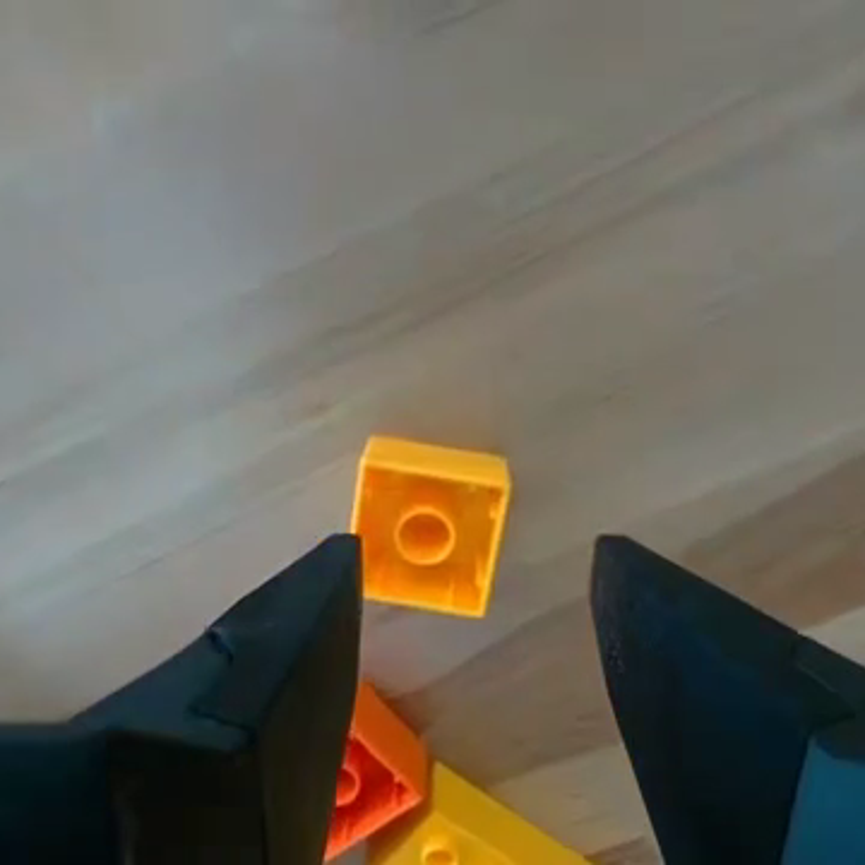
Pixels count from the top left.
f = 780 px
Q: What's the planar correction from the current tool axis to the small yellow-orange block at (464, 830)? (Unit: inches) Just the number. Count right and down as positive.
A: (0.1, 4.1)
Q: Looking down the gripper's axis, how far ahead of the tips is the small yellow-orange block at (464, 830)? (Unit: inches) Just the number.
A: 2.1
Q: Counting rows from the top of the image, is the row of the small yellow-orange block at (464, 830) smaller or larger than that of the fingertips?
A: larger
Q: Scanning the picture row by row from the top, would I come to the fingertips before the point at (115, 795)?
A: yes
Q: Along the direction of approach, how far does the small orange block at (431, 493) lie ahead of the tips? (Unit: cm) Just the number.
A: 5.9
